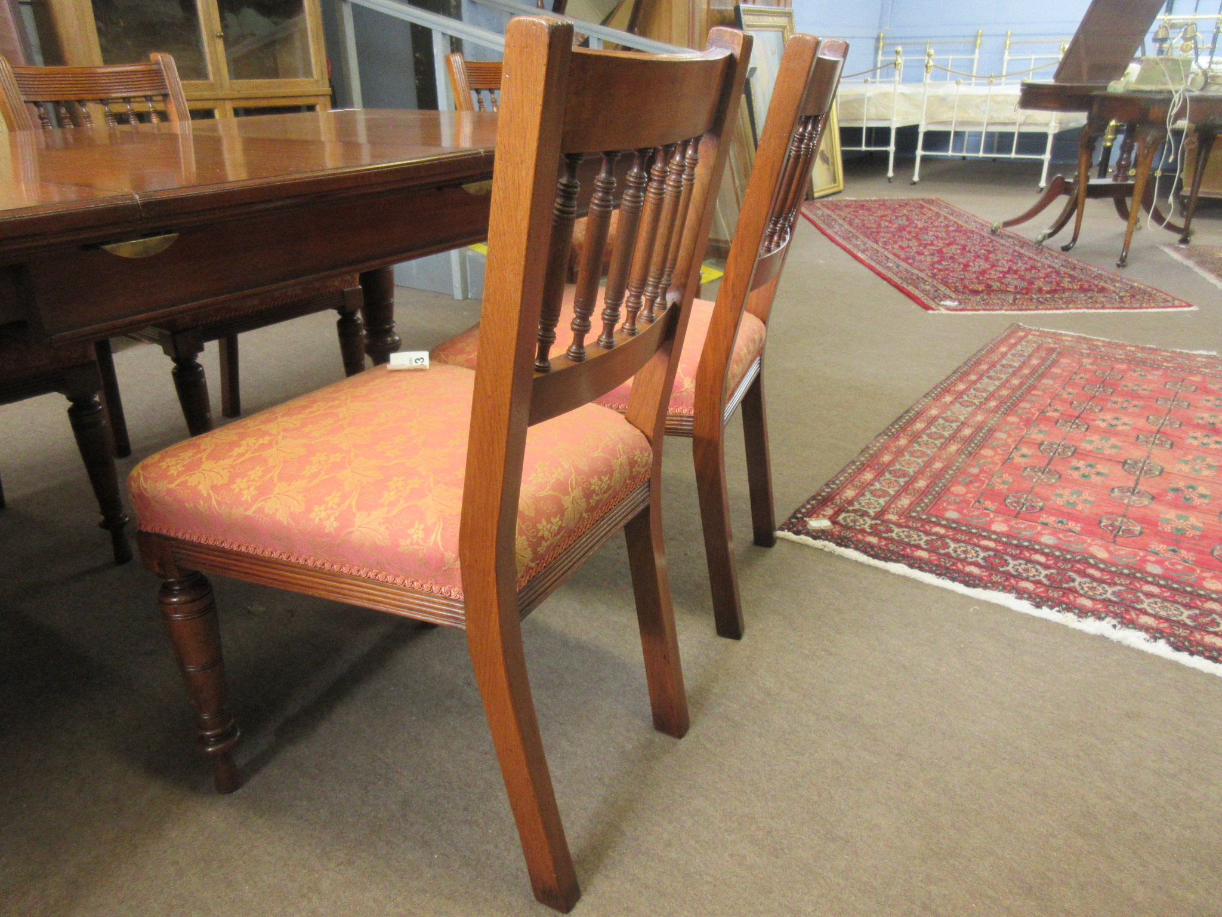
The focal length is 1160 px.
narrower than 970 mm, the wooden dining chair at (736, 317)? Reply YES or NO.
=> YES
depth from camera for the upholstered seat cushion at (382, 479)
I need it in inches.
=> 56.1 in, roughly.
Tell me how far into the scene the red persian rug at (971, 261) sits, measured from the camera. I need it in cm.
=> It's 405.4 cm away.
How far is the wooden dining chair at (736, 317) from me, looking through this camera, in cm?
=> 170.7 cm, roughly.
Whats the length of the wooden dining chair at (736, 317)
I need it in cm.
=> Approximately 92.1 cm.
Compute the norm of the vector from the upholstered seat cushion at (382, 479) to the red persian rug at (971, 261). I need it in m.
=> About 3.131 m.
